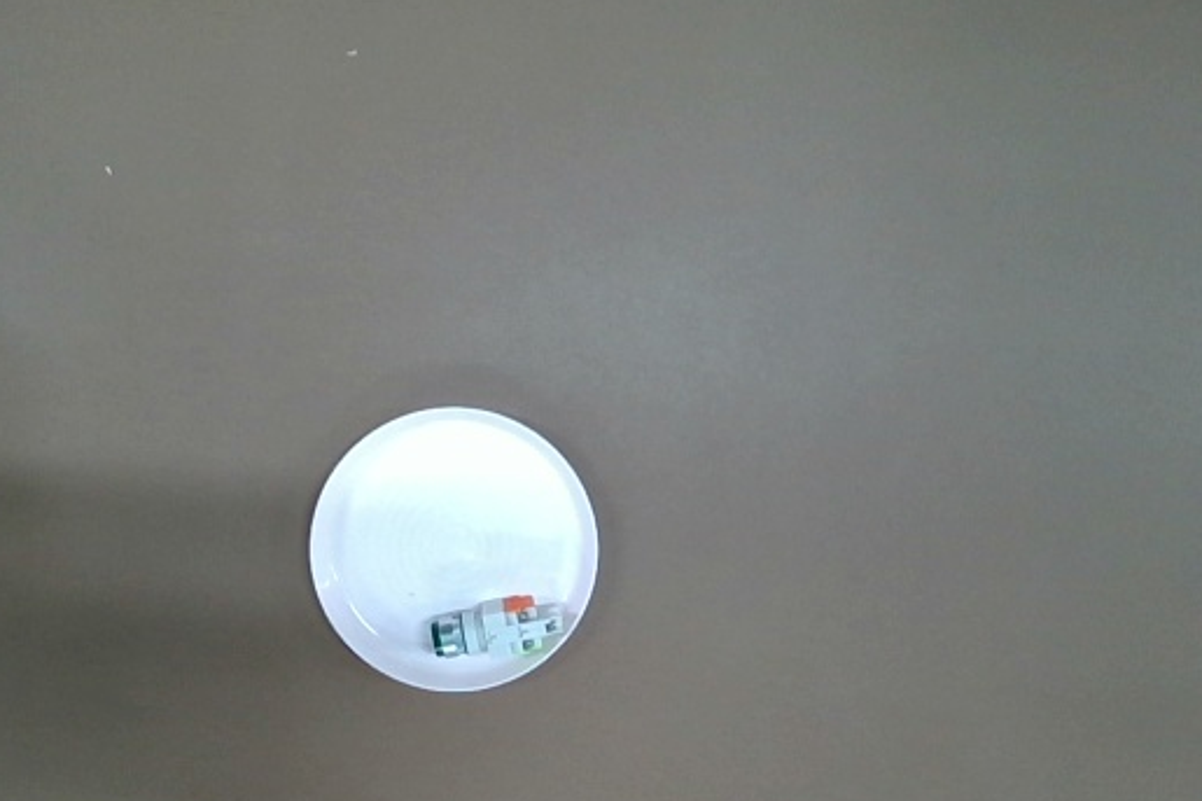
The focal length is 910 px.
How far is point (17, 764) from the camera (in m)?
0.617
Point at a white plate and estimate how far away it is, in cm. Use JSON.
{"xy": [453, 510], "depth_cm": 58.8}
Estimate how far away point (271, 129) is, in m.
0.557
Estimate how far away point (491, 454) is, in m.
0.580
